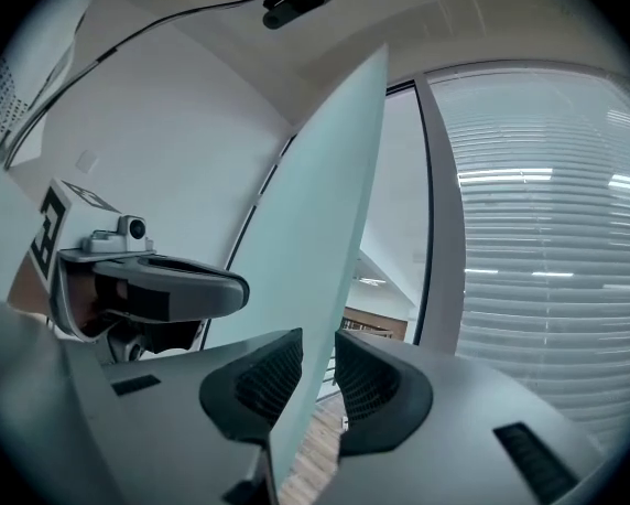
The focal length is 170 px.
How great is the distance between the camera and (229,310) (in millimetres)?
103

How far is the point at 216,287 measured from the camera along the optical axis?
97 millimetres

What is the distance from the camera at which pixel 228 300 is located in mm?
102

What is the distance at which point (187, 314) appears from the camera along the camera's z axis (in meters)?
0.083

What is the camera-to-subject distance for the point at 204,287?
92 millimetres

